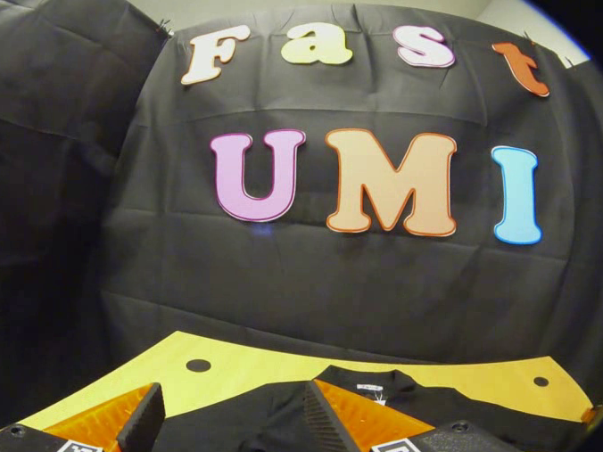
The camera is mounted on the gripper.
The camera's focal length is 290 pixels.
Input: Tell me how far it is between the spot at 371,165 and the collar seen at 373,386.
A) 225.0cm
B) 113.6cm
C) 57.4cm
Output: C)
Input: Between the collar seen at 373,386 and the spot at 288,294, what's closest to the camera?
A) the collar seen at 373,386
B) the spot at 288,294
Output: A)
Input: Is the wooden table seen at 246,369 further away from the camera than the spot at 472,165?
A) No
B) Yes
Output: A)
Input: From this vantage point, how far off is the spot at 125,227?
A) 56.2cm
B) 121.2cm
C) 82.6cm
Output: C)
